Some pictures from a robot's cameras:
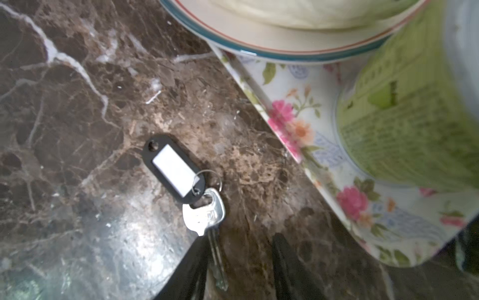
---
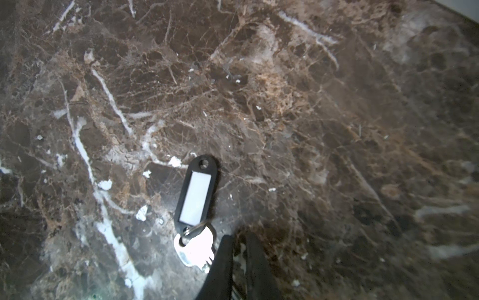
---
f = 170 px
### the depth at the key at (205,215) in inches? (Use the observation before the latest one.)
about 4.0 inches

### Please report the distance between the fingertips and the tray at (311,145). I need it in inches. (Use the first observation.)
about 2.7 inches

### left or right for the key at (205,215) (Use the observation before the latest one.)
left

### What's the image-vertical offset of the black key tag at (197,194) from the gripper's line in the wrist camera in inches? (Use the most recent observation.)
up by 0.5 inches

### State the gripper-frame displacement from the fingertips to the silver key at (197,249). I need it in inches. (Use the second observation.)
left by 1.0 inches; down by 0.4 inches; forward by 0.2 inches

